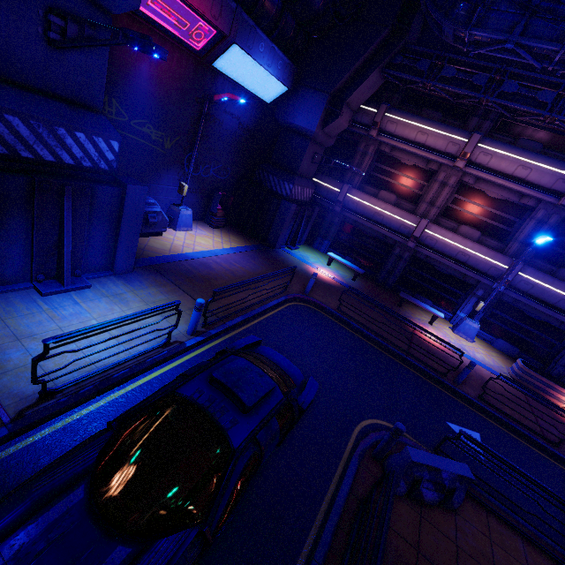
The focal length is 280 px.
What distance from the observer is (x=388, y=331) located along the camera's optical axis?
12547 mm

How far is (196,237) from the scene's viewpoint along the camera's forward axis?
44.6 feet

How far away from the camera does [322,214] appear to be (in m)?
20.1

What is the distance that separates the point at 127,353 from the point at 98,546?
3905 mm

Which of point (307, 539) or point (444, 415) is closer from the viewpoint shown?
point (307, 539)

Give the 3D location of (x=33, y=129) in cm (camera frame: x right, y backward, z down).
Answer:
(-514, -584, -317)

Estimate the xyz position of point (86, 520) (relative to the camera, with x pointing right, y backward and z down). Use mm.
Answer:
(-2022, -2922, 2461)

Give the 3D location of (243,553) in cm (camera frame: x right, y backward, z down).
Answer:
(-58, -416, 398)

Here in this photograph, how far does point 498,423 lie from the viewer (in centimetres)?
980

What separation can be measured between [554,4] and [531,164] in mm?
7320

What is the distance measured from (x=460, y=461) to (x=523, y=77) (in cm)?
1446

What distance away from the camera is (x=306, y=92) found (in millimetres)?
14484

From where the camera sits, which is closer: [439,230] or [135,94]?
[135,94]

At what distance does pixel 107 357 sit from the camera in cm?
552

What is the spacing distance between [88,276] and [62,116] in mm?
3889

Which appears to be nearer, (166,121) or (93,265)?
(93,265)

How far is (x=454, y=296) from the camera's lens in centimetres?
1703

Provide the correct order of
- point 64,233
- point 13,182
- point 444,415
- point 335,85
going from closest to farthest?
point 13,182 < point 64,233 < point 444,415 < point 335,85

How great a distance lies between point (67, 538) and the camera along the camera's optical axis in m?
2.77

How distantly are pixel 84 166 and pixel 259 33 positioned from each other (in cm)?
944

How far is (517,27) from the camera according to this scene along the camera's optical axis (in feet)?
25.7

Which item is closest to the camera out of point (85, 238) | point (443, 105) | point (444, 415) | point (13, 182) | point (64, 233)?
point (13, 182)

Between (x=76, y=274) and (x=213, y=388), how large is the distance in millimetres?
5750
